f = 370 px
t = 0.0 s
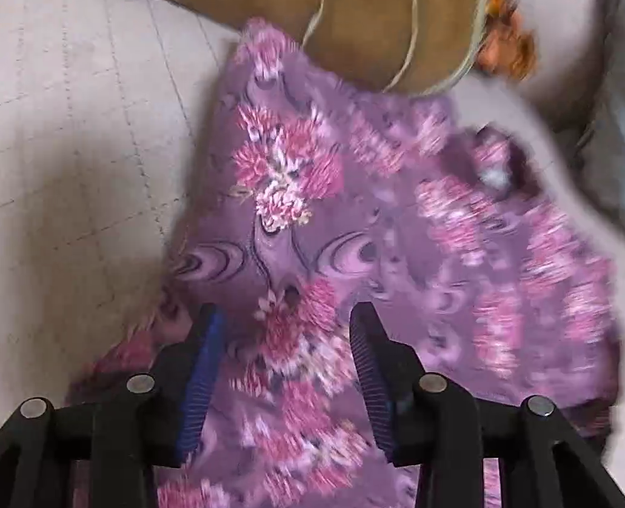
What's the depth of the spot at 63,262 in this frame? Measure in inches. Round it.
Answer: 6
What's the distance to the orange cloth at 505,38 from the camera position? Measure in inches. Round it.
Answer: 11
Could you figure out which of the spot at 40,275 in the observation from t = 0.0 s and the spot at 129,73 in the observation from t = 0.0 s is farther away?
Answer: spot at 129,73 in the observation from t = 0.0 s
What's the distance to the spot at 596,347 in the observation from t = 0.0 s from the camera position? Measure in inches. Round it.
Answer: 11
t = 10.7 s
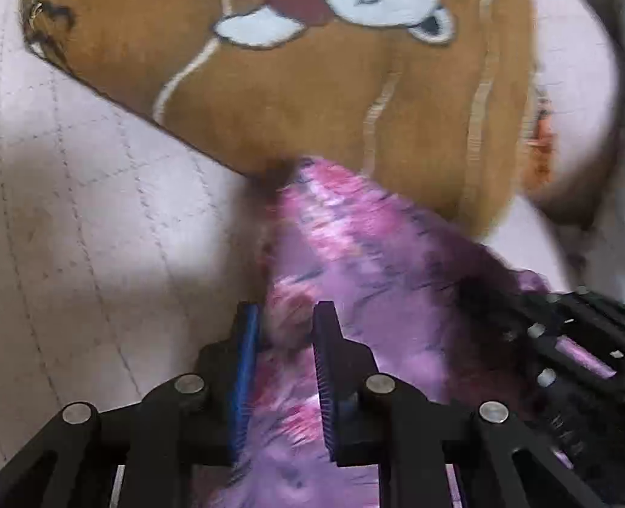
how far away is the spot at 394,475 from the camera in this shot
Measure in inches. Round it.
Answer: 2
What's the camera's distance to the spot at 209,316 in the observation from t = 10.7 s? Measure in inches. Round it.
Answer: 6
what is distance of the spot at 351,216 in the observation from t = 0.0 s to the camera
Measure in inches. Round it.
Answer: 7
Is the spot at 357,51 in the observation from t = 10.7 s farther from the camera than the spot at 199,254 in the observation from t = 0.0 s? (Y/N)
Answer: Y
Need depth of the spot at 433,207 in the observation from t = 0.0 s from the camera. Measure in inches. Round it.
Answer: 9
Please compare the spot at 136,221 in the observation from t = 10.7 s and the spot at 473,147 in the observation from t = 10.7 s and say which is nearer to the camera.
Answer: spot at 136,221 in the observation from t = 10.7 s
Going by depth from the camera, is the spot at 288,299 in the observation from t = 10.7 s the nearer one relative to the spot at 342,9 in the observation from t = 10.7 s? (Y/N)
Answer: Y
